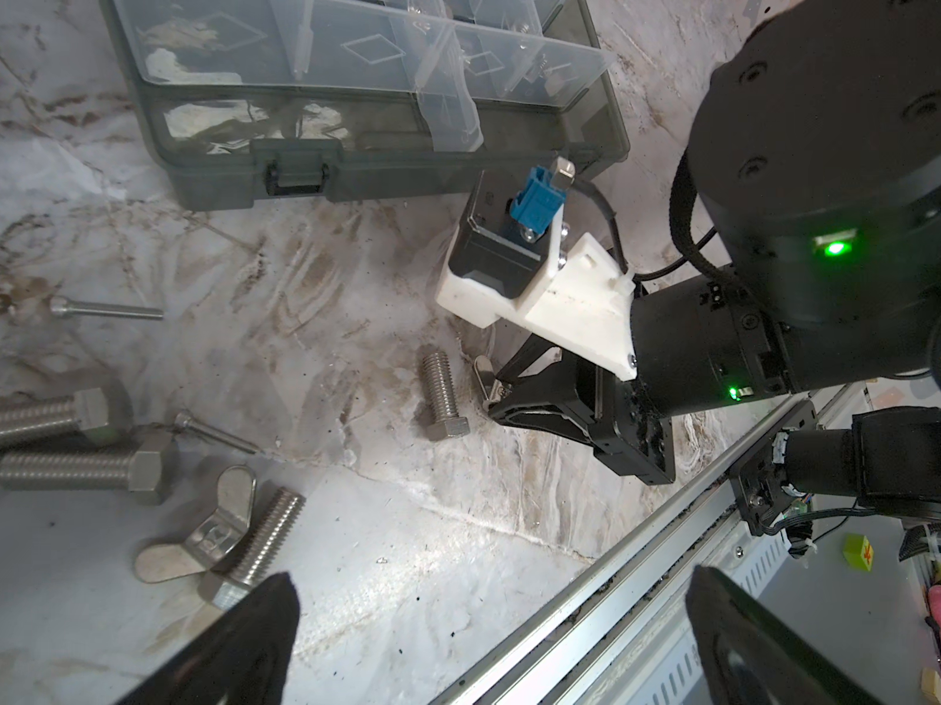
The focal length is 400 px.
The lateral shift required before the jaws line up with the thin screw @ <62, 306> is 17.6 cm to the left.
Aiming the tool tip at the translucent grey plastic organiser box @ <222, 35> without moving forward requires 12.2 cm to the left and 13.3 cm up.
Along the gripper's pointing direction, the thin screw @ <62, 306> lies ahead of the fingertips by 9.7 cm.
